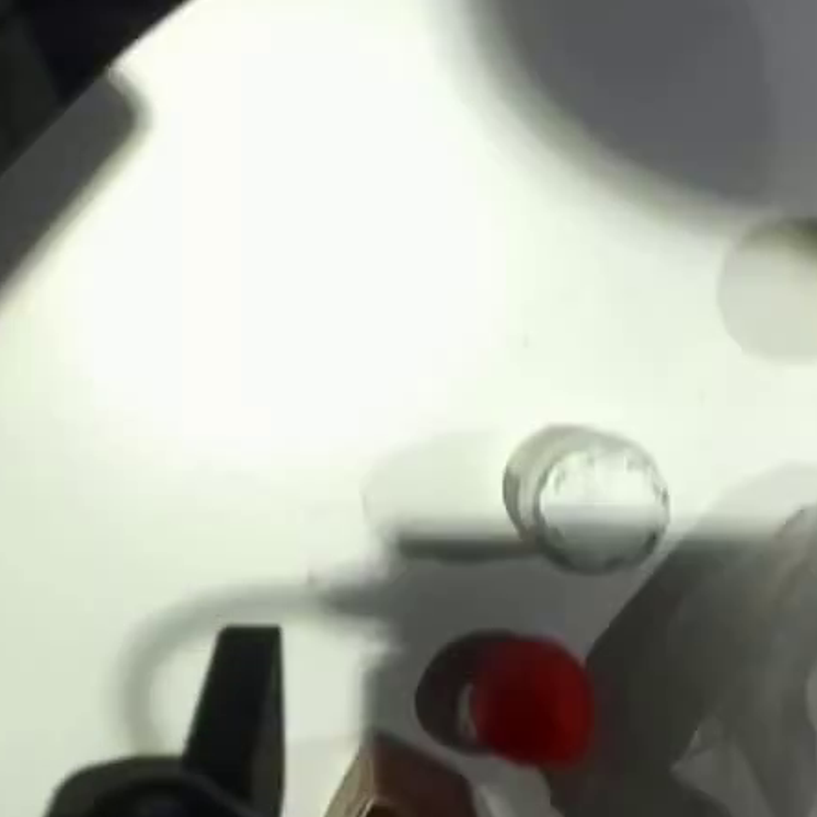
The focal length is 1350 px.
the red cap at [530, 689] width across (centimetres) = 4.4
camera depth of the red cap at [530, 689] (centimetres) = 45.8
